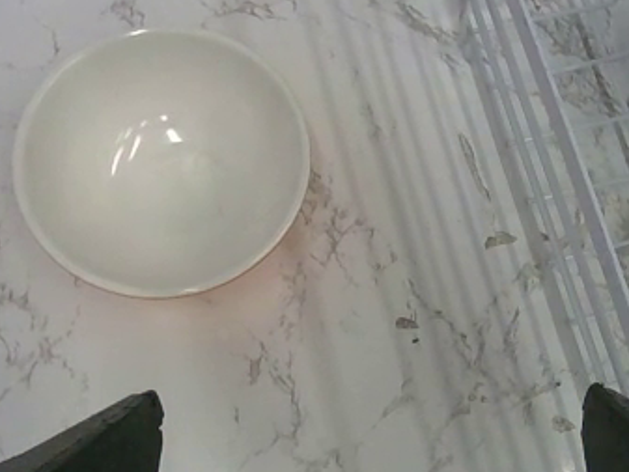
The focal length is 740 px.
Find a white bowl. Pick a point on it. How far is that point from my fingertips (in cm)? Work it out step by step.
Where the fingertips would meet: pixel (370, 407), depth ≈ 14.9 cm
White bowl: pixel (165, 163), depth ≈ 34.6 cm
Ahead = object depth − fingertip depth = 34.6 − 14.9 = 19.7 cm
Right of the fingertips ≈ -9.9 cm
Down from the fingertips ≈ -9.1 cm
Straight-line distance = √(ahead² + right² + down²) = √(19.7² + (-9.9)² + (-9.1)²) = 23.9 cm
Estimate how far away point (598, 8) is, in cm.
38.6
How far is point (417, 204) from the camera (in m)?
0.355
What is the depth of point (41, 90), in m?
0.295
